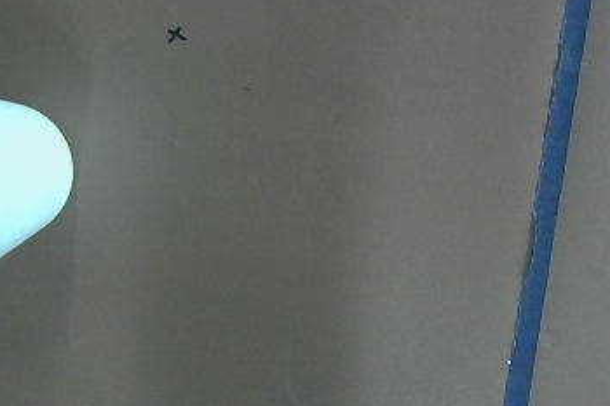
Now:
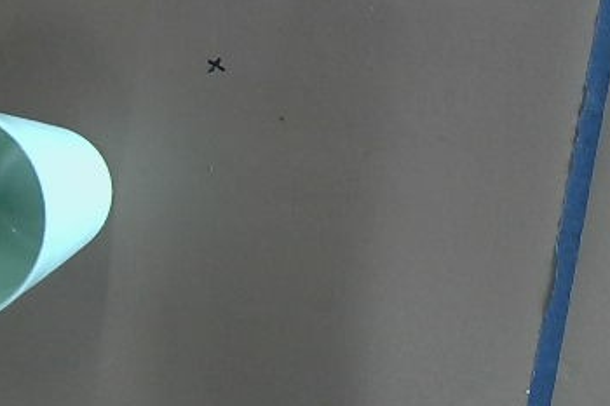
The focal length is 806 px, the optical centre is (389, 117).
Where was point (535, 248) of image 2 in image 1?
[513, 214]
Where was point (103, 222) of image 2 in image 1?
[65, 199]
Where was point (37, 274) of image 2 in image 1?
out of view
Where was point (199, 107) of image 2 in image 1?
[160, 78]
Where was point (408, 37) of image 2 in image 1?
out of view
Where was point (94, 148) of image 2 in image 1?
[53, 124]
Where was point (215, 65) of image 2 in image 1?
[175, 34]
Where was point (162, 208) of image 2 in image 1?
[126, 184]
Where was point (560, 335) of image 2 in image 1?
[540, 303]
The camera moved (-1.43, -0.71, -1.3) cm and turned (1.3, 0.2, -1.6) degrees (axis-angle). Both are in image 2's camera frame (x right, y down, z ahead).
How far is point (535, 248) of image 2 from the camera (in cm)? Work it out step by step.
Match in image 1: (513, 214)
Lens distortion: small
Corrected for the turn = (513, 214) rotated by (-1.3, -0.2, 1.6) degrees = (507, 236)
Parallax in x = 507 - 535 = -28 px
Pixels from centre = 507 - 389 = 118 px
Depth = (focal length · move right - pixels from centre · move ahead) / parallax = (806 · (-1.43) - 118 · (-1.3)) / (-28) = (-1152.58 - (-153.4)) / (-28) = -999.18 / (-28) = 35.7 cm
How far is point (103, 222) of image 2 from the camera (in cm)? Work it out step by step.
Match in image 1: (65, 199)
Lens distortion: small
Corrected for the turn = (65, 199) rotated by (-1.3, -0.2, 1.6) degrees = (59, 208)
Parallax in x = 59 - 103 = -44 px
Pixels from centre = 59 - 389 = -330 px
Depth = (focal length · move right - pixels from centre · move ahead) / parallax = (806 · (-1.43) - (-330) · (-1.3)) / (-44) = (-1152.58 - 429) / (-44) = -1581.58 / (-44) = 35.9 cm
